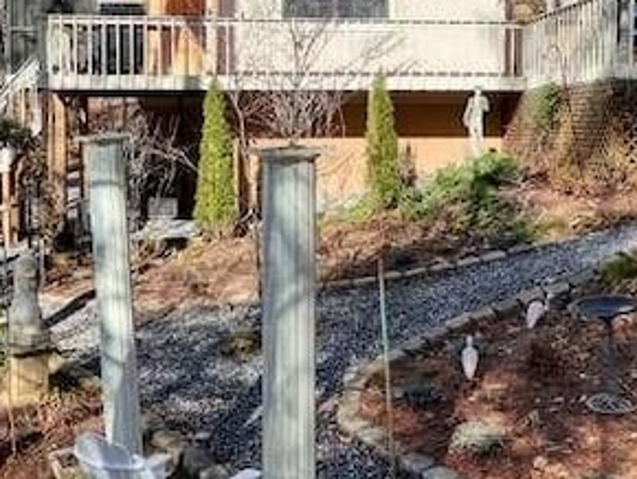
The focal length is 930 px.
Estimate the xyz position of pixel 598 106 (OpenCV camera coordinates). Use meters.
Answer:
(3.43, -1.63, 11.17)

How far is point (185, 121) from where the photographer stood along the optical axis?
1404 cm

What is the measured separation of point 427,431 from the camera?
5.87 m

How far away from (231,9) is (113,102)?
152 inches

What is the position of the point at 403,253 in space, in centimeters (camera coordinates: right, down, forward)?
(92, 14, 1017)

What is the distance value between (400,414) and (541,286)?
2.24m

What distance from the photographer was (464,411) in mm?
6025

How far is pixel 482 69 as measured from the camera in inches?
544

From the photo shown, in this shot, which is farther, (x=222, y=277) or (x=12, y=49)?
(x=12, y=49)

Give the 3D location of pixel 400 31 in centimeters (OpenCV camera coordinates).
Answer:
(125, -315, 1381)

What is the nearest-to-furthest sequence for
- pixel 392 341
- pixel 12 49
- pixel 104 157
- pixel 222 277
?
pixel 104 157
pixel 392 341
pixel 222 277
pixel 12 49

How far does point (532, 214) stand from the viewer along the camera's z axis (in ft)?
35.1

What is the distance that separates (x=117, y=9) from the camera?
13.7 metres

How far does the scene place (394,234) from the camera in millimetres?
11043

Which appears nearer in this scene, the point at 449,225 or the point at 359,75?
the point at 449,225

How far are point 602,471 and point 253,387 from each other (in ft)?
8.98

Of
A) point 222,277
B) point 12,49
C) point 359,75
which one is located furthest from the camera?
point 12,49

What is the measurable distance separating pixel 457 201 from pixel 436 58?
3234 mm

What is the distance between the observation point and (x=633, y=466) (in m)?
5.04

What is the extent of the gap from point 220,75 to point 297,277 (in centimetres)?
1001

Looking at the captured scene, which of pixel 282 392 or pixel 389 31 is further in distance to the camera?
pixel 389 31

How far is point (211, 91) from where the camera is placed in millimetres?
11915

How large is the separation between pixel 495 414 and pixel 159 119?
365 inches
